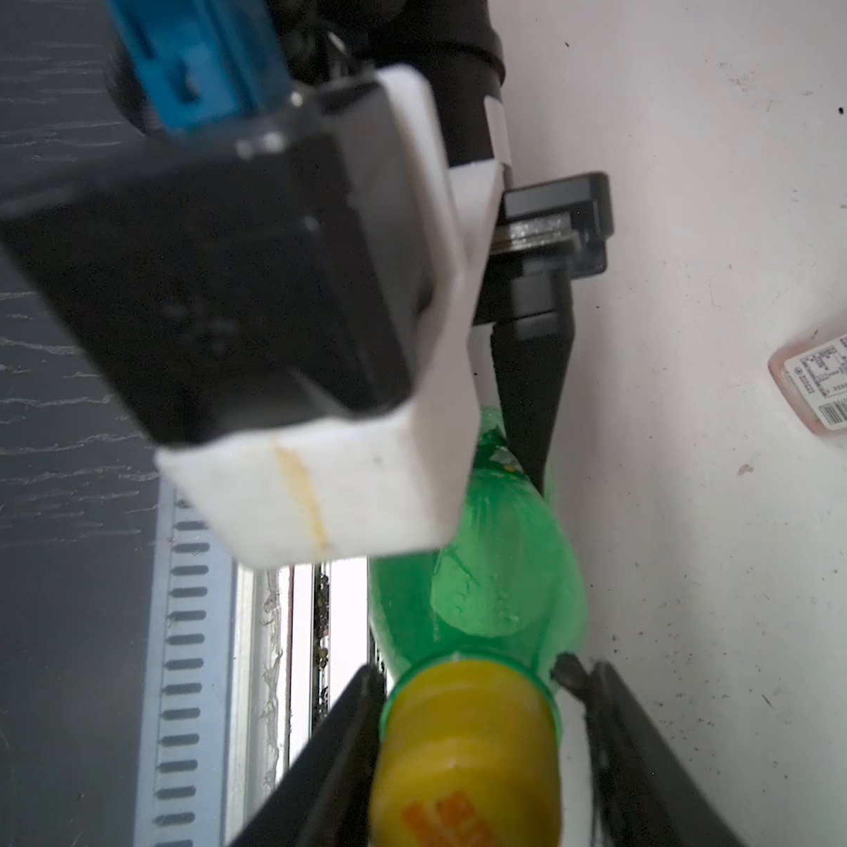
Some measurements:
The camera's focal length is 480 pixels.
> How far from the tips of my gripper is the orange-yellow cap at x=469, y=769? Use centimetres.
3.0 centimetres
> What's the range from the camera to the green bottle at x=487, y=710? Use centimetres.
7.2 centimetres
